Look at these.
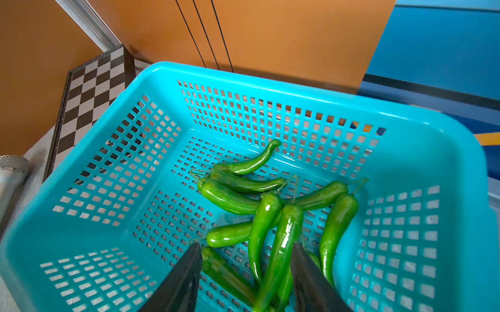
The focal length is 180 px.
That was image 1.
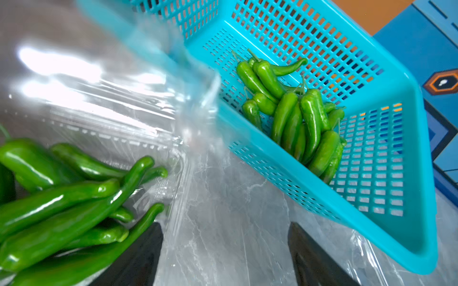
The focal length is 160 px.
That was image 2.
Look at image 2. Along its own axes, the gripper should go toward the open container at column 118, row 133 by 5 inches left and 0 inches up.
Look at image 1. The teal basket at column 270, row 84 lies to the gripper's right.
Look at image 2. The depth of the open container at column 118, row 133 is 7 inches.
